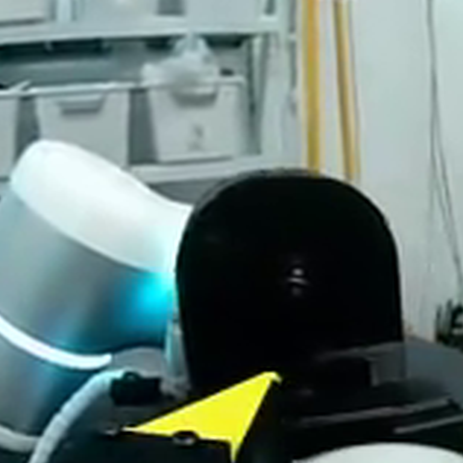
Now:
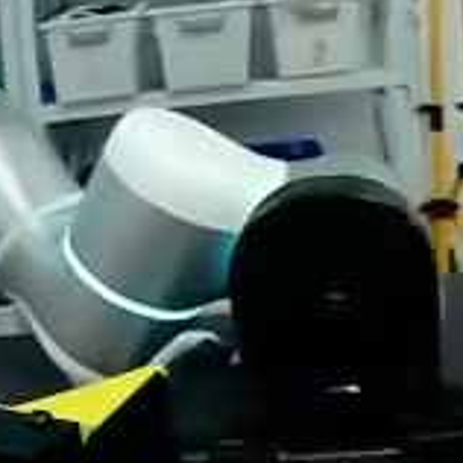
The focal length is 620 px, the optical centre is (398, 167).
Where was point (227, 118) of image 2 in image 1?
hidden
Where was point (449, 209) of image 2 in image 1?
hidden
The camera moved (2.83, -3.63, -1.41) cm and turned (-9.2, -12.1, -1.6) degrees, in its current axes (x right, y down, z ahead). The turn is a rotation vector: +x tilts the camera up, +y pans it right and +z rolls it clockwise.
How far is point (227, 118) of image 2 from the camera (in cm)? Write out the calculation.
Match in image 1: hidden, so can't triangulate
Estimated depth ≈ 214.0 cm
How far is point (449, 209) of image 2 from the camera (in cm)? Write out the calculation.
Match in image 1: hidden, so can't triangulate
Estimated depth ≈ 186.6 cm
